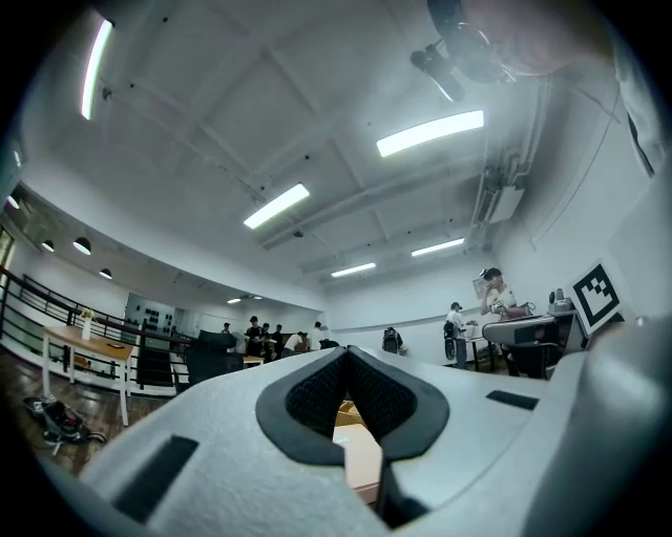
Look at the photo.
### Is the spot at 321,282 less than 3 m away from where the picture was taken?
No

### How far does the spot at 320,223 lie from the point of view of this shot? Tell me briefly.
3.16 m from the camera.

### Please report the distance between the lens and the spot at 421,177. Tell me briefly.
2.37 m or so.

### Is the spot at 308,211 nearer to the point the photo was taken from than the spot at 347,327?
Yes

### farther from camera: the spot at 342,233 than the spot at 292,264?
No

